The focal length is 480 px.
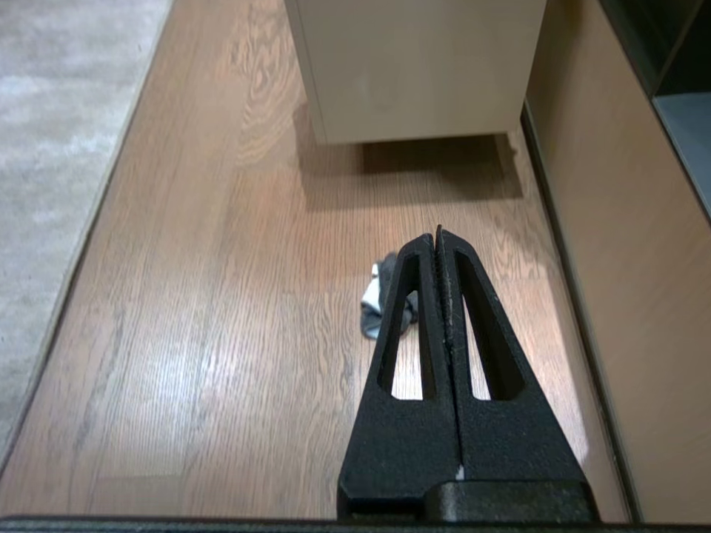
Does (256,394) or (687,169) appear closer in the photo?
(687,169)

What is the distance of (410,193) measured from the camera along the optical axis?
3.145 feet

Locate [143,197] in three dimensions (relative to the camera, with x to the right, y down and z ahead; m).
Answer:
(-0.441, -0.145, 1.021)

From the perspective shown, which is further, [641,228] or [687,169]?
[641,228]

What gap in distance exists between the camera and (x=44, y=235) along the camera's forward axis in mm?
982

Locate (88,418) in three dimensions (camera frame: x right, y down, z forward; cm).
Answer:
(-42.4, 24.2, 78.4)

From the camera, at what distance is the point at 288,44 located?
49.54 inches

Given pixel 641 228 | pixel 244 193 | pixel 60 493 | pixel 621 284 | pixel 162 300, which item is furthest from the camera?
pixel 244 193

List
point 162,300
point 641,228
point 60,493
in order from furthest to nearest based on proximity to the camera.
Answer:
point 162,300, point 60,493, point 641,228

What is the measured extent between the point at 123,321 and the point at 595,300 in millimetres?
792

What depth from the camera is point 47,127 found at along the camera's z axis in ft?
3.804

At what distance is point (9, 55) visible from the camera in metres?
1.328

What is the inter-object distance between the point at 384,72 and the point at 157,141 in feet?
1.959

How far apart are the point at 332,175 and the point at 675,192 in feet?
2.181

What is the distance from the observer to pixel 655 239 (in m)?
0.519

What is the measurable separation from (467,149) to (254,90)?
542mm

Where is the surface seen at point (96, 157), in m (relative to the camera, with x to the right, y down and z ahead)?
(-0.571, -0.242, 1.089)

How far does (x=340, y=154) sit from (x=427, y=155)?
18.8 centimetres

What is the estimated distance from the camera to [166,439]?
75.2 centimetres

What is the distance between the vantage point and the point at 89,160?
108.8cm

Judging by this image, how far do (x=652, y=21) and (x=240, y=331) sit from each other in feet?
2.463

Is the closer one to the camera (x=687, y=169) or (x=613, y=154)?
(x=687, y=169)

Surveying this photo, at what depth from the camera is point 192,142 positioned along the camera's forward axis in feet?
3.596
